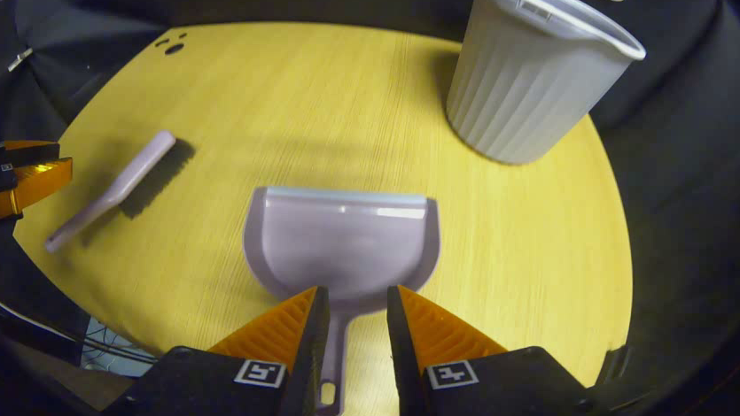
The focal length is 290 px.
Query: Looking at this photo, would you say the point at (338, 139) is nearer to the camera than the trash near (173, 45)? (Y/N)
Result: Y
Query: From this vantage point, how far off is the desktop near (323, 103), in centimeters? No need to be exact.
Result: About 44 centimeters
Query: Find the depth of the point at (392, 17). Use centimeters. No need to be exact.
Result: About 49 centimeters
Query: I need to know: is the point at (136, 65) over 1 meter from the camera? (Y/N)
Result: N
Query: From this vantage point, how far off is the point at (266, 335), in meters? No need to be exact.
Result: About 0.10 meters
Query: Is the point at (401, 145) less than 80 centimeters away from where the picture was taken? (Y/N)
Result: Y
